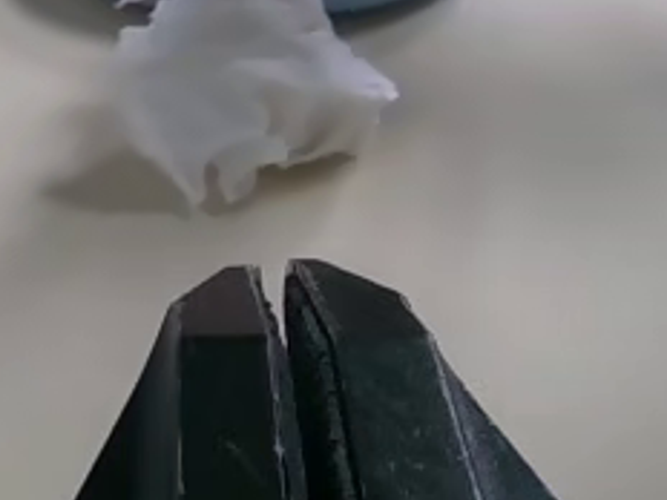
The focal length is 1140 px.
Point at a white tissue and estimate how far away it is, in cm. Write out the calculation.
Pixel: (240, 81)
Edges: (119, 120), (335, 31)
Apparent size = √((335 − 119)² + (120 − 31)²) = 234 px
Actual size ≈ 6.6 cm
Distance from the camera = focal length × actual size / apparent size = 1140 × 6.6 / 234 = 32.2 cm
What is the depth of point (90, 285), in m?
0.289
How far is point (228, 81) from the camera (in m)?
0.301
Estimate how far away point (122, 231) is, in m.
0.310
